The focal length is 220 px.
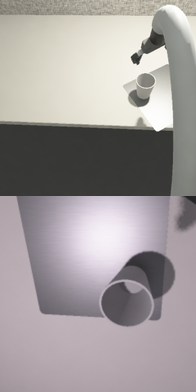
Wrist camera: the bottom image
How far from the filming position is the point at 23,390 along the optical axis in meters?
0.608

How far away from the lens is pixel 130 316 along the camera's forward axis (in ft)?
1.144

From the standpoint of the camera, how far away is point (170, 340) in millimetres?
437

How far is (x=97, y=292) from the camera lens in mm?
426

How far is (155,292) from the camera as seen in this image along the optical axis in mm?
399

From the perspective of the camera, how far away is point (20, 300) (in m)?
0.477

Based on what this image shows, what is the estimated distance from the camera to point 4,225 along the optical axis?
41.1cm
